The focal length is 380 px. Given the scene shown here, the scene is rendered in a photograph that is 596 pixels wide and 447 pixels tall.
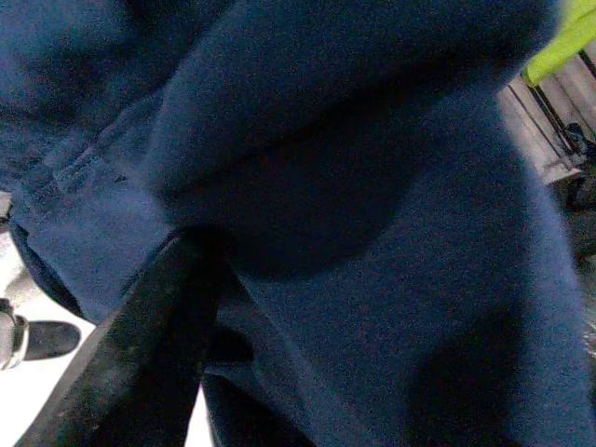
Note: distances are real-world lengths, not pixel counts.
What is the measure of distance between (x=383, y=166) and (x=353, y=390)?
48 mm

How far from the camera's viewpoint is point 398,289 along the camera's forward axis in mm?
75

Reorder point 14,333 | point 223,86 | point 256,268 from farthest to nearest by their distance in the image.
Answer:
point 14,333
point 256,268
point 223,86

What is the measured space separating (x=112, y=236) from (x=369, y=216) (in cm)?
7.8

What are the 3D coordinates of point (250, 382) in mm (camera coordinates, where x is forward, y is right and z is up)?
(119, -16, -52)

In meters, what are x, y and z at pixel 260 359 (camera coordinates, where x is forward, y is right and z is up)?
(0.112, -0.012, -0.042)

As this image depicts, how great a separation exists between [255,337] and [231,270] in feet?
0.090

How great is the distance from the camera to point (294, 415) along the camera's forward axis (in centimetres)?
11.2

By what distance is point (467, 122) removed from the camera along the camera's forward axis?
6.6 centimetres

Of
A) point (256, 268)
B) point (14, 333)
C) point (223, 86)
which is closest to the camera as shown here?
point (223, 86)

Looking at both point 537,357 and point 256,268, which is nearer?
point 537,357

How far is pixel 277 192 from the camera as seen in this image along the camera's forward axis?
79mm

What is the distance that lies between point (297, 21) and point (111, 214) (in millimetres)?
79

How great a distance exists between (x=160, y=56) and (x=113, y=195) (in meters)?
0.046

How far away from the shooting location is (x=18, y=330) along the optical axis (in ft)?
1.532

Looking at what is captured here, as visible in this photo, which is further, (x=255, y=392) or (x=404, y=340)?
(x=255, y=392)

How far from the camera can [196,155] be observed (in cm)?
7.1

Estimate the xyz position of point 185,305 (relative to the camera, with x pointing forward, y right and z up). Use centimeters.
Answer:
(6.8, -2.1, -1.6)

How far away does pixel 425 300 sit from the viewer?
0.242ft

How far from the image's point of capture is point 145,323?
0.061 m

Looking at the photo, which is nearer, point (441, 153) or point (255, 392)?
point (441, 153)

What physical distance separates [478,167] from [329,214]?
0.029 m

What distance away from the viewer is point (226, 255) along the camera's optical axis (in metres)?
0.091
